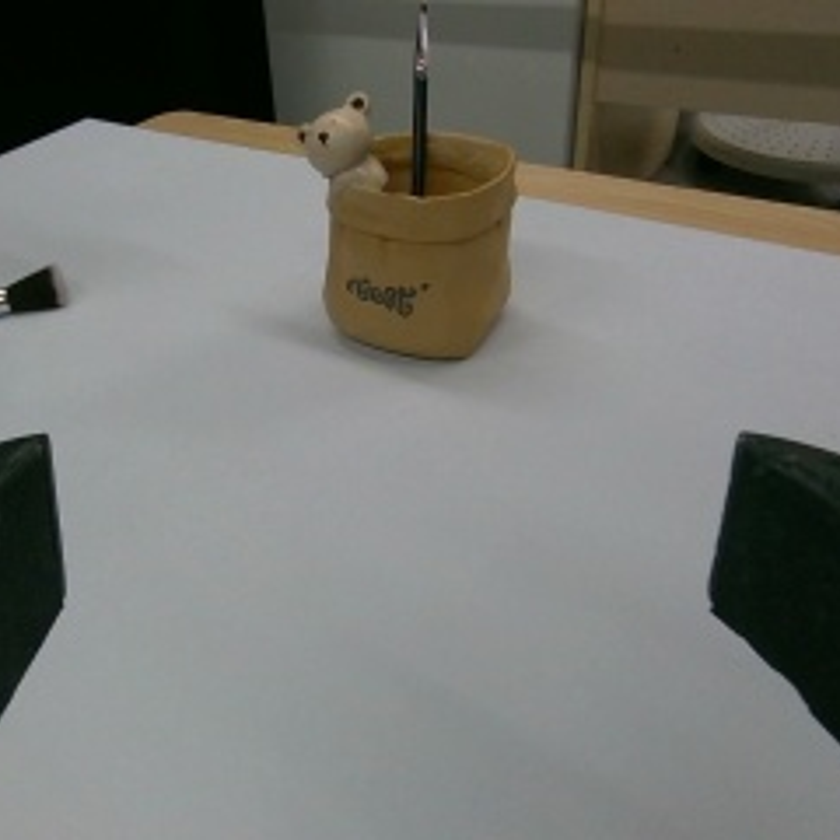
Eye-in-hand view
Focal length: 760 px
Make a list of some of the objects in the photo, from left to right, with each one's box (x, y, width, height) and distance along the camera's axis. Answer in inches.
- white bear figurine: [298, 91, 90, 109]; 11.6 in
- brown fabric pot: [322, 133, 196, 224]; 12.0 in

